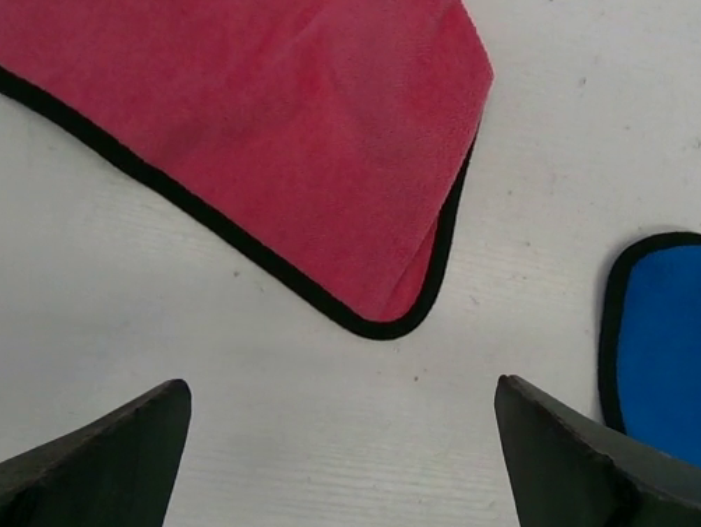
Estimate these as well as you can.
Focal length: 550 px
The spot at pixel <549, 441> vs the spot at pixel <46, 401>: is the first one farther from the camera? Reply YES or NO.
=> NO
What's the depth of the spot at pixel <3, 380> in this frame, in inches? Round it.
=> Approximately 10 inches
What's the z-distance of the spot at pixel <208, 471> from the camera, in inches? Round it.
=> Approximately 10 inches
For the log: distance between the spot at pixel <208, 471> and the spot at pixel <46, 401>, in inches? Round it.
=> Approximately 3 inches
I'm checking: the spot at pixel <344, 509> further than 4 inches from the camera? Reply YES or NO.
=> YES
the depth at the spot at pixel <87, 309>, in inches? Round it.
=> Approximately 10 inches
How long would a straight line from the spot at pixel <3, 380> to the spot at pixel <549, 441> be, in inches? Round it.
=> Approximately 10 inches
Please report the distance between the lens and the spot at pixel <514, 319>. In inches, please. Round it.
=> Approximately 11 inches
